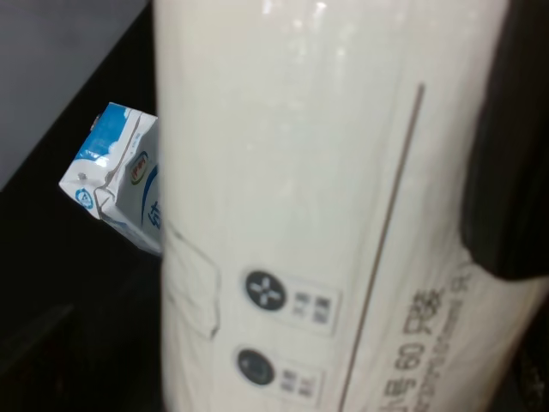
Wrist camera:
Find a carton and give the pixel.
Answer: (121, 176)
